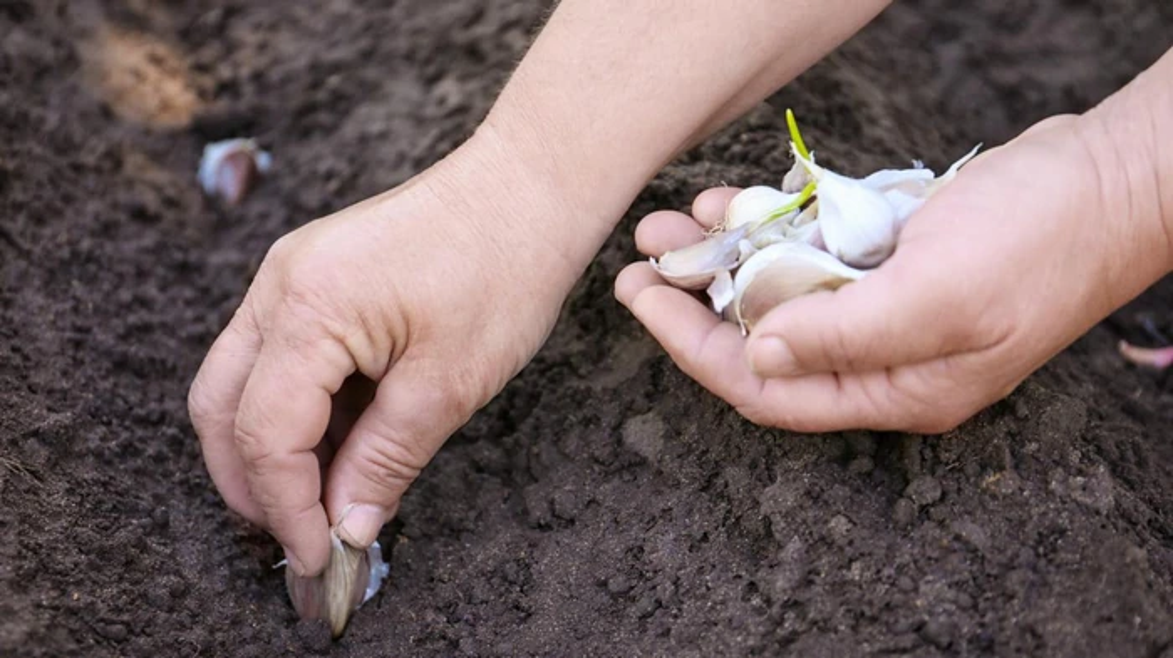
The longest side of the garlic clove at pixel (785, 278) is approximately 1.2 inches.
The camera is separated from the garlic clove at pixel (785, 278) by 17.1 inches.
